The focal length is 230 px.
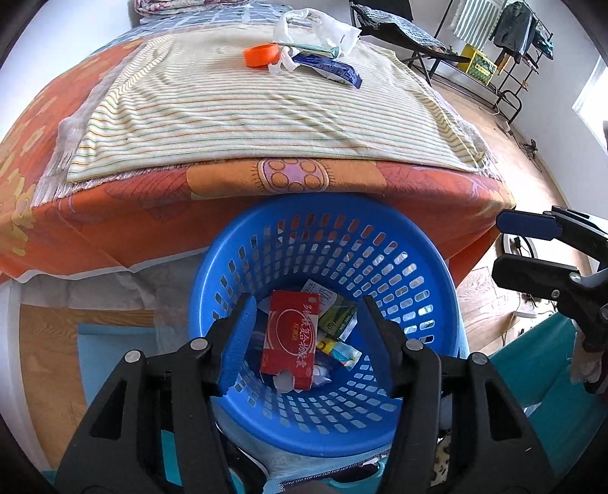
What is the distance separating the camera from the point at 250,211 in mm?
204

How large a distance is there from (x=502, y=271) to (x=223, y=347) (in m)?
0.130

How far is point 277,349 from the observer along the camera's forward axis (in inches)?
11.97

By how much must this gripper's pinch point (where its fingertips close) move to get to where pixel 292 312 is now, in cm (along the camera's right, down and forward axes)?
(-1.8, 7.4, 20.8)

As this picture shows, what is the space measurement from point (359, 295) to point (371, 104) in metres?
0.283

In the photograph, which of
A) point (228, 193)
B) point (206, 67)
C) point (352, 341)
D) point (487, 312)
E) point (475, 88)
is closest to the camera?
point (228, 193)

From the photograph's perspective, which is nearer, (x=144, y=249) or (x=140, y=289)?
(x=144, y=249)

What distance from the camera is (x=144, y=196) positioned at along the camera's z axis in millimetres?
144

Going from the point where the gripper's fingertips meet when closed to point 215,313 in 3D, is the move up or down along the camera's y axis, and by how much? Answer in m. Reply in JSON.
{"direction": "down", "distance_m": 0.034}

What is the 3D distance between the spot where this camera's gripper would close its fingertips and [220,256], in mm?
94

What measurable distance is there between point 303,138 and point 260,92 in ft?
0.264

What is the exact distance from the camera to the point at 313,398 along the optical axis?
285mm

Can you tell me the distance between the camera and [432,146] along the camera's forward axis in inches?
9.34

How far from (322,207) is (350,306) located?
18.1cm

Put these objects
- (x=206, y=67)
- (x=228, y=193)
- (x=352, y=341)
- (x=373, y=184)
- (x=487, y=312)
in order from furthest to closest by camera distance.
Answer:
(x=487, y=312)
(x=352, y=341)
(x=206, y=67)
(x=373, y=184)
(x=228, y=193)

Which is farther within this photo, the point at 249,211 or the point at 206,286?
the point at 249,211

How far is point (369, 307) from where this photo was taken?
97mm

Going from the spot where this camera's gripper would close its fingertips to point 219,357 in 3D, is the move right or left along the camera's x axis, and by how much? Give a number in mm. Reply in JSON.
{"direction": "left", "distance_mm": 29}

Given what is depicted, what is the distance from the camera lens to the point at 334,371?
323 millimetres

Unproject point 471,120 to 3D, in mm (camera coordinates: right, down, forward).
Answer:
(1191, -852, 1200)

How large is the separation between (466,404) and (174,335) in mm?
434

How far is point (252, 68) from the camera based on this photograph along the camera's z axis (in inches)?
9.19

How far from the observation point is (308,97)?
0.715 feet

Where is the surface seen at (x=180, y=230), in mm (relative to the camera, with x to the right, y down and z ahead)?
(-127, -9, 215)

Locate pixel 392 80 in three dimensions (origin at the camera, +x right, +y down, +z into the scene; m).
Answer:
(0.156, -0.283, 0.325)

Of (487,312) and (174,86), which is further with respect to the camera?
(487,312)

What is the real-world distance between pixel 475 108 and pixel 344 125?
219.9 centimetres
